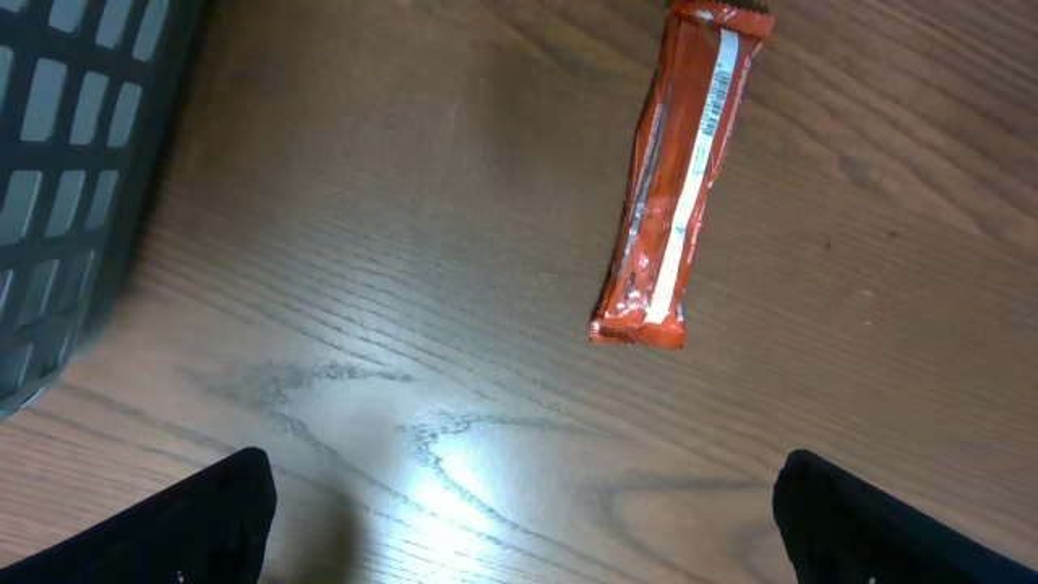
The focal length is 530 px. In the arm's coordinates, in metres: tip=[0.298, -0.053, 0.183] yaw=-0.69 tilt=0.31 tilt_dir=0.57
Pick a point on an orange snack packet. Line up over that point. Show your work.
Orange snack packet: pixel (716, 34)
Where the gripper would land: (486, 298)
Offset right in the picture ≈ 0.111 m
Offset up in the picture ≈ 0.133 m
Picture right, in the arm's axes = (cos(yaw), sin(yaw)) = (cos(-0.69), sin(-0.69)) = (0.771, -0.637)
Picture up, in the arm's axes = (-sin(yaw), cos(yaw)) = (0.637, 0.771)
Move = offset right × picture right + offset up × picture up = 0.111 × (0.771, -0.637) + 0.133 × (0.637, 0.771) = (0.170, 0.032) m
Goal = tip + move = (0.298, -0.053) + (0.170, 0.032) = (0.468, -0.021) m
Length of the move = √(0.170² + 0.032²) = 0.173 m
Lined up already (within 0.02 m)? 0.173 ≥ 0.02, so no
